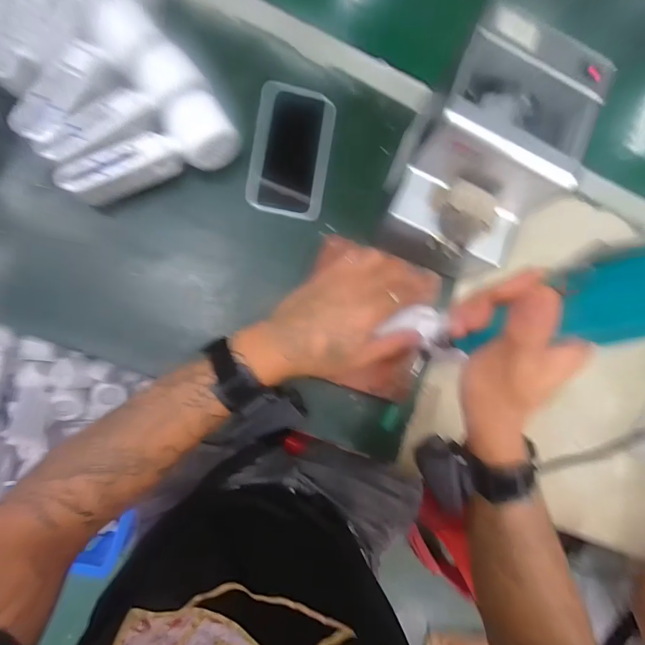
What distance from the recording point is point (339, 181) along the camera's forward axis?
404 millimetres

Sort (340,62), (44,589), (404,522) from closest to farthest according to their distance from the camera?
1. (44,589)
2. (340,62)
3. (404,522)

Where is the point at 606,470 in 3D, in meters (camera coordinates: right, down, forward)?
(0.362, 0.189, 0.428)

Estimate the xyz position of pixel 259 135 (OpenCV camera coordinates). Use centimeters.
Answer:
(-6.9, -20.6, 38.0)

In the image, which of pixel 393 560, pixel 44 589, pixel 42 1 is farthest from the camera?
pixel 393 560

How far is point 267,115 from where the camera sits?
38.2cm

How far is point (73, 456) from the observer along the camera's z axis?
27.1 centimetres

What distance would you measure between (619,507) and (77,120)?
743 mm

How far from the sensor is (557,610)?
0.27 m

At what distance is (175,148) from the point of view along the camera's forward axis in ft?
1.11

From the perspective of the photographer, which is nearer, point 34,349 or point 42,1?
point 42,1

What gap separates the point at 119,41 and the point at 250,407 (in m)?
0.38

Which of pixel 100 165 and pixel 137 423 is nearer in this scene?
pixel 137 423

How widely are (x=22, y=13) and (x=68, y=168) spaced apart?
14.8 centimetres

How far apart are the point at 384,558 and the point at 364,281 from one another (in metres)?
1.21

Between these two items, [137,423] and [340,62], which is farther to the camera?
[340,62]

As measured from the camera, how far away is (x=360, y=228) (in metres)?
0.41

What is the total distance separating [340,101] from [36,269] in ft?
1.22

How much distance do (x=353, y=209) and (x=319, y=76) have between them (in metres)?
0.15

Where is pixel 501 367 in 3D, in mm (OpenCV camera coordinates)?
(116, 29, 218)

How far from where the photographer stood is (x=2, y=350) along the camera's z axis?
576 mm

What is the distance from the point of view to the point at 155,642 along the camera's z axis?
0.23m

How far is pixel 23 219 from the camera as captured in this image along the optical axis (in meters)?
0.35
